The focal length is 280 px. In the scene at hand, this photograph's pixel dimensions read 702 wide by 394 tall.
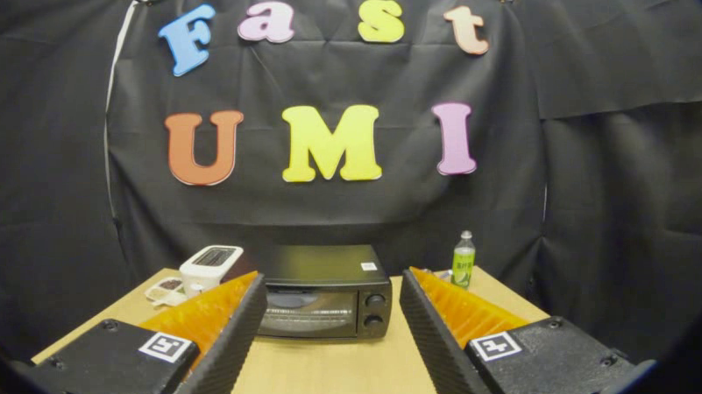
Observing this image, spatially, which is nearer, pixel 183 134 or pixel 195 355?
pixel 195 355

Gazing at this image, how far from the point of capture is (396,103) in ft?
3.38

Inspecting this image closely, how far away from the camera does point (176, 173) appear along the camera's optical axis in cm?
95.5

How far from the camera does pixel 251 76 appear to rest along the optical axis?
37.82 inches

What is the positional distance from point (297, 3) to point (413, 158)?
3.069 feet

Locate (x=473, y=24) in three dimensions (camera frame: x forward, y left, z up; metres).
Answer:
(1.000, -0.607, 0.909)

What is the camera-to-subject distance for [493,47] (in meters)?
1.01

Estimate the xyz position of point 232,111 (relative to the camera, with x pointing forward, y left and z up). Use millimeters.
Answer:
(968, 454, 367)

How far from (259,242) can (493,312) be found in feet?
3.28

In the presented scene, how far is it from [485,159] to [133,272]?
5.434ft

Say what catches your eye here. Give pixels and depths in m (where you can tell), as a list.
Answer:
- light wooden table (329,389)
- white pop-up toaster (212,266)
- green label (463,259): 0.797 m

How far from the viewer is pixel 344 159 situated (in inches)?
40.63

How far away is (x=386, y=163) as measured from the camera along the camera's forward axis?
3.416 ft

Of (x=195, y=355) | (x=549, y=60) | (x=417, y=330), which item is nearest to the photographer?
(x=195, y=355)

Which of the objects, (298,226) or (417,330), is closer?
(417,330)

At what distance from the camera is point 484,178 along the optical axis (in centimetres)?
106.7

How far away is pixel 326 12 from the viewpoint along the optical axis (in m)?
0.95

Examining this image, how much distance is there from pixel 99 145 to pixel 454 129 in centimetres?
151.2
